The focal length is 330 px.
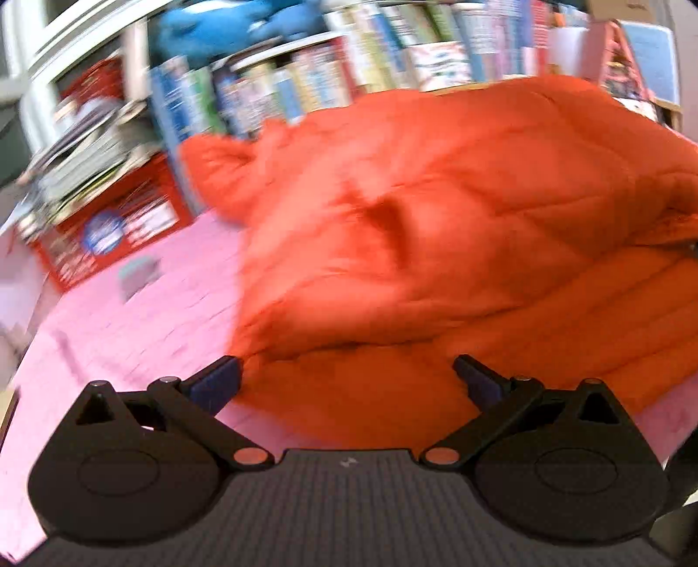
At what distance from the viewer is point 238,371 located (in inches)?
5.00

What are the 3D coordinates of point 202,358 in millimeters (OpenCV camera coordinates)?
(-110, 57, 225)

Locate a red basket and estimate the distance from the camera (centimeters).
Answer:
(109, 227), 47.4 centimeters

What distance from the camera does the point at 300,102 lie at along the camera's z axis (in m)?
0.52

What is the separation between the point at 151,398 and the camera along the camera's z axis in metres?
0.08

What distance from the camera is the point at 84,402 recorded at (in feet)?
0.21

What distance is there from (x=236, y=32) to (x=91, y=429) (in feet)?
1.96

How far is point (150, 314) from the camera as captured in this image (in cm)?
30.2

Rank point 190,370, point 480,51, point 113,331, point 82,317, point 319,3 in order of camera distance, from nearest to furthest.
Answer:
point 190,370, point 113,331, point 82,317, point 319,3, point 480,51

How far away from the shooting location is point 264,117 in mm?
507

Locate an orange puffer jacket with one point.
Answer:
(436, 227)

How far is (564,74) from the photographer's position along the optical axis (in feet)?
1.66

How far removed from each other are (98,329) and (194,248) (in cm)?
17.5

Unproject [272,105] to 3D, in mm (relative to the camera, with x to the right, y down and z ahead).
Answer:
(-132, -312, 502)

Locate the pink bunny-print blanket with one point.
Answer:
(144,314)

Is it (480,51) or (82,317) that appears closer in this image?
(82,317)

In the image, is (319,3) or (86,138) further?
(319,3)

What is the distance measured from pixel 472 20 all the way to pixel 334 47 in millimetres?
294

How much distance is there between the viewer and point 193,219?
517 mm

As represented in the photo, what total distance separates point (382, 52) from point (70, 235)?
0.69 m
